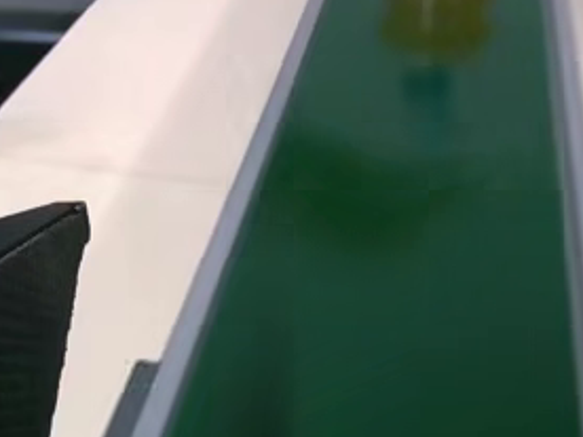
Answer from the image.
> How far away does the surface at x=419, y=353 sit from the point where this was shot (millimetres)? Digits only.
174
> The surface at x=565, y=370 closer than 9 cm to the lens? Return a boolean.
false
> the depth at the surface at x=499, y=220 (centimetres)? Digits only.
20.2
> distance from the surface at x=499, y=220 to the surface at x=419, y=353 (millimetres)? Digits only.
46
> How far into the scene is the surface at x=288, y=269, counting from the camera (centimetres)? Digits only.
19.3
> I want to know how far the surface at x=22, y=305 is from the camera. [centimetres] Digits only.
8.2
